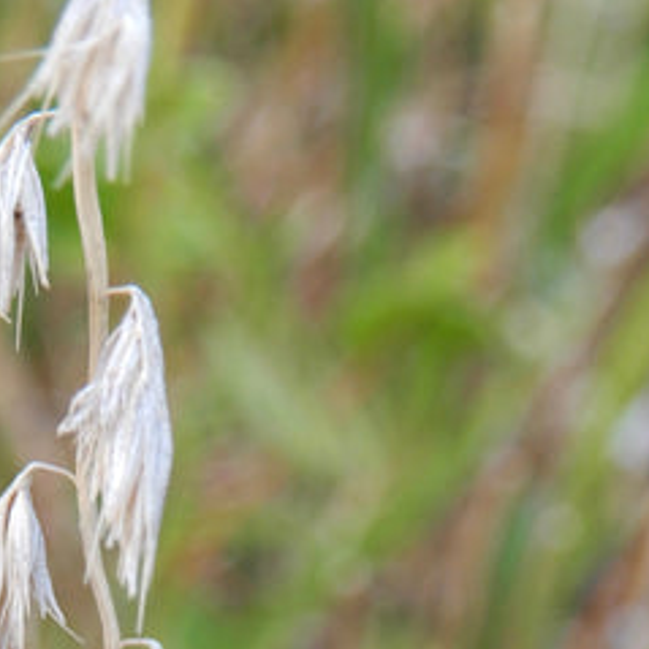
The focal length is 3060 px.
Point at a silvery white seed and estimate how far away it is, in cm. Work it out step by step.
Location: (126, 441)
Edge pixels: (128, 289), (139, 620)
Size in the image = √((139 − 128)² + (620 − 289)²) = 331 px
Actual size ≈ 1.5 cm
Depth = focal length × actual size ÷ size in the image = 3060 × 1.5 ÷ 331 = 13.9 cm
